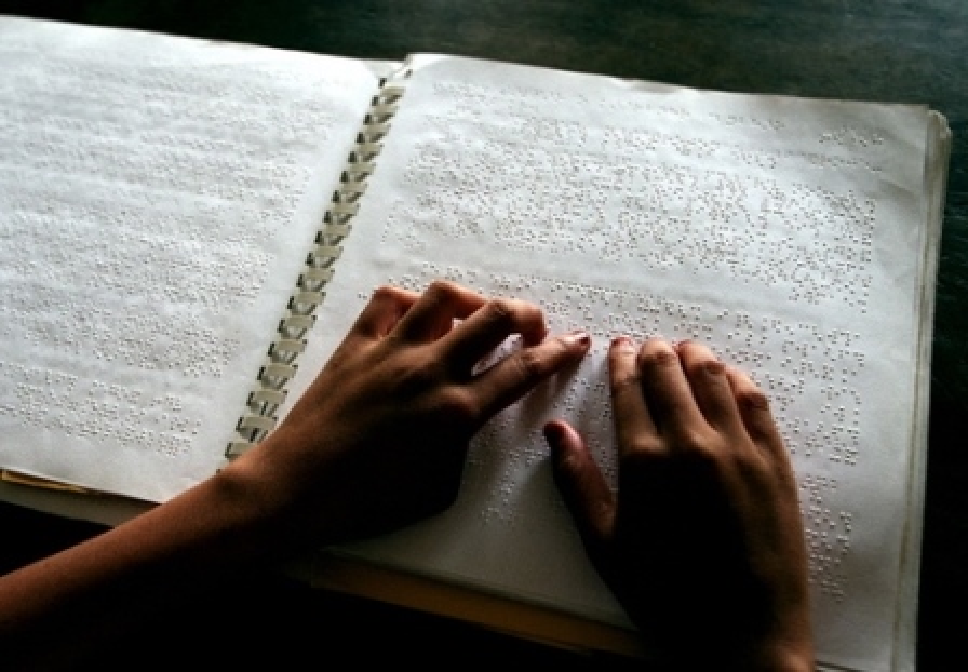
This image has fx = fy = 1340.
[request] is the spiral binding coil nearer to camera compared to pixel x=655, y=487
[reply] no
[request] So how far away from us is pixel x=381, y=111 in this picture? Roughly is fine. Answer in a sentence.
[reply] I'd say 0.82 meters.
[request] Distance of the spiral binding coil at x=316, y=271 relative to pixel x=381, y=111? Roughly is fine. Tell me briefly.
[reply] Looks like 0.11 meters.
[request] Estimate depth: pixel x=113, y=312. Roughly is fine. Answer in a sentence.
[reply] It's roughly 0.77 meters from the lens.
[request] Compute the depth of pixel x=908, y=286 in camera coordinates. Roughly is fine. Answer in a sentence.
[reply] I'd say 0.71 meters.
